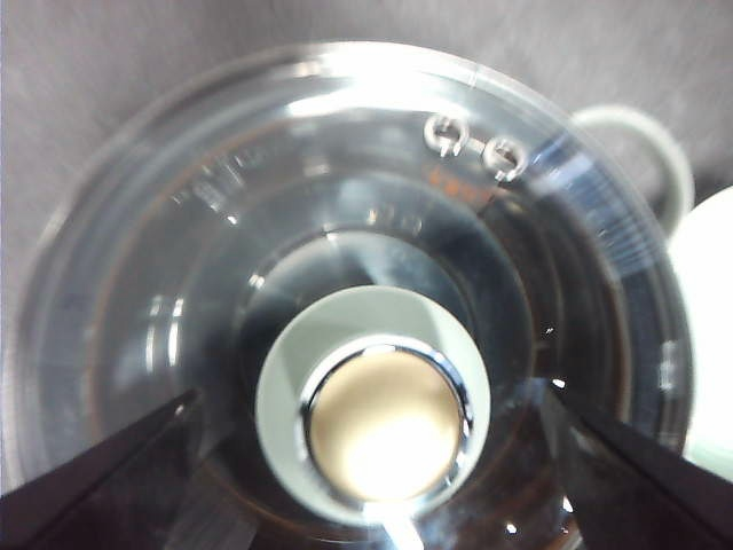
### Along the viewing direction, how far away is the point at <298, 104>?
around 19.7 cm

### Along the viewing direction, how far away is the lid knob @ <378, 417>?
around 13.1 cm

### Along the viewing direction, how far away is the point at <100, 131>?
around 31.8 cm

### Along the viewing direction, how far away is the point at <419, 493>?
around 13.1 cm

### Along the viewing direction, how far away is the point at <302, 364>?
around 14.9 cm

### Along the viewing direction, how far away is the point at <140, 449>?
around 9.4 cm

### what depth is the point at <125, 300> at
around 20.9 cm

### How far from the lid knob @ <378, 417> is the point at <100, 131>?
around 28.1 cm

